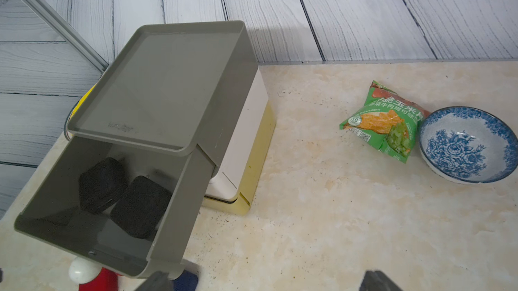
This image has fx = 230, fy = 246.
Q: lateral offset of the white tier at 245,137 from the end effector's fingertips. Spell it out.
Four centimetres left

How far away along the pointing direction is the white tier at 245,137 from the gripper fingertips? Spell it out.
Twenty-six centimetres

